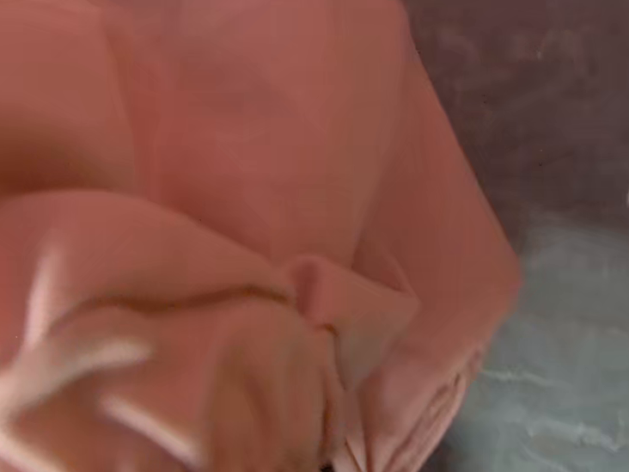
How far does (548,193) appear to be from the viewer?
218 millimetres

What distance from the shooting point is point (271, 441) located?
8.6 centimetres

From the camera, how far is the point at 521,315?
8.62 inches

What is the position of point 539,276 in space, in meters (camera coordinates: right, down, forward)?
(0.077, 0.011, 0.218)

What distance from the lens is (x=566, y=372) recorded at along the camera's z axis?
21.3 centimetres

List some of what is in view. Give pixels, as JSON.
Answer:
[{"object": "pink cloth", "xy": [114, 158]}]

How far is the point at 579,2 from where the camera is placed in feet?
0.715

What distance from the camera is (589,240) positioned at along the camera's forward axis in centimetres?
21.3

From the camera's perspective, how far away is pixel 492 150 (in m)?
0.225

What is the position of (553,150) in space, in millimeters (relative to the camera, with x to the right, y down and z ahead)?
(86, -31, 218)

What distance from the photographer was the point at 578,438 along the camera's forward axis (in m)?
0.211

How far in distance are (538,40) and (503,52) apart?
1.3cm

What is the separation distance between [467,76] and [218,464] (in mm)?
188
